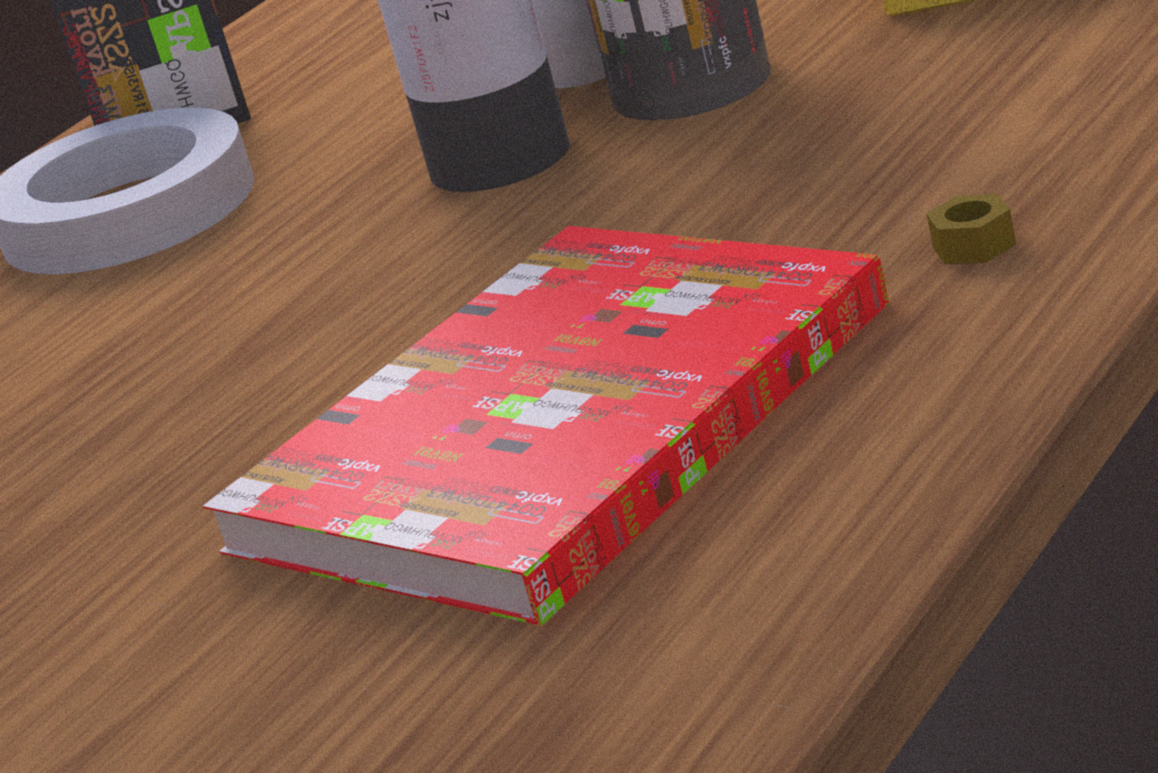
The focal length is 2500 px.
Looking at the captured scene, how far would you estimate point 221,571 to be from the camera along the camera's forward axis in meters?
0.787

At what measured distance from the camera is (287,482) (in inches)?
31.08

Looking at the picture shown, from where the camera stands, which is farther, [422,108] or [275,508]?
[422,108]

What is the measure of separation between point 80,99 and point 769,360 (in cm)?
279.3

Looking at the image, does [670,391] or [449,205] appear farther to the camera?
[449,205]

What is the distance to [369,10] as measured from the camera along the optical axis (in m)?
1.261

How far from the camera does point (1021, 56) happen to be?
1.002 m

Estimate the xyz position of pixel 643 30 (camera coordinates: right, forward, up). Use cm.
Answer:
(2.6, 101.6, 14.5)

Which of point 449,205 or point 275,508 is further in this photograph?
point 449,205

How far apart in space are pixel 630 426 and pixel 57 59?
118.86 inches

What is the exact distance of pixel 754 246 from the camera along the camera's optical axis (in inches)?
33.88

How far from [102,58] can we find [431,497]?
44.6 centimetres

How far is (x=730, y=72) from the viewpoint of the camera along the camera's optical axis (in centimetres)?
102.8

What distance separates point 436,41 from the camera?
985 mm

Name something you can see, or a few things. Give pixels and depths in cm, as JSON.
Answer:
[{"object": "nut", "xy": [971, 228], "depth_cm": 84.4}]

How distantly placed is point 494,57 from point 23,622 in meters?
0.320

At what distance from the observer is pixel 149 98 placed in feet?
3.743

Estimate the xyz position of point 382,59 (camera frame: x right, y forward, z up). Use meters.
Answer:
(-0.094, 1.189, 0.156)
